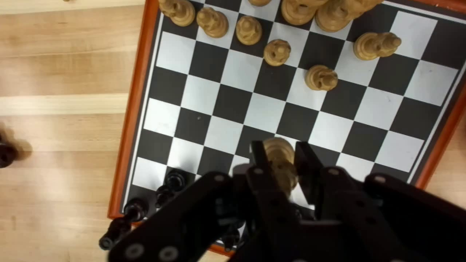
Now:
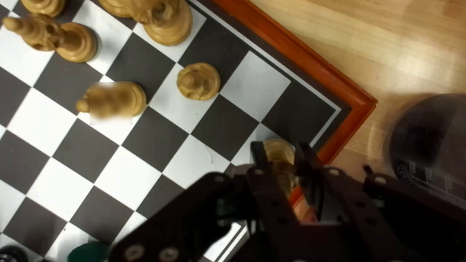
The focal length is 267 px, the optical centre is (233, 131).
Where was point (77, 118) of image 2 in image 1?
[286, 102]
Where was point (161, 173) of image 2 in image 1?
[353, 121]
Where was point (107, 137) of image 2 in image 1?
[309, 108]
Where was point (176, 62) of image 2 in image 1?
[345, 40]
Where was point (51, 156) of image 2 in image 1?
[276, 133]
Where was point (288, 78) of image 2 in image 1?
[435, 18]
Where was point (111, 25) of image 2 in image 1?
[293, 32]
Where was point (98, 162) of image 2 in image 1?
[307, 127]
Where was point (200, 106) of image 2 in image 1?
[370, 64]
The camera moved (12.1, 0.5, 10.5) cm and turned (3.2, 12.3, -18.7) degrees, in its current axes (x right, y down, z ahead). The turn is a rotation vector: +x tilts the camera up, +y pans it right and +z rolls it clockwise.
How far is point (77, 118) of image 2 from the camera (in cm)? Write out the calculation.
Match in image 1: (286, 102)
Lens distortion: small
Corrected for the turn = (286, 102) rotated by (-3.2, -12.3, 18.7) degrees = (233, 126)
Shift in x = 233 - 77 = 156 px
Pixels from centre = 233 - 233 = 0 px
Depth = (focal length * move right - pixels from centre * move ahead) / shift = (267 * 12.1 - 0 * 10.5) / 156 = (3230.7 - 0) / 156 = 3230.7 / 156 = 20.7 cm
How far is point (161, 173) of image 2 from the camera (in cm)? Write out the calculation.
Match in image 1: (353, 121)
Lens distortion: small
Corrected for the turn = (353, 121) rotated by (-3.2, -12.3, 18.7) degrees = (285, 163)
Shift in x = 285 - 161 = 124 px
Pixels from centre = 285 - 233 = 52 px
Depth = (focal length * move right - pixels from centre * move ahead) / shift = (267 * 12.1 - 52 * 10.5) / 124 = (3230.7 - 546) / 124 = 2684.7 / 124 = 21.7 cm
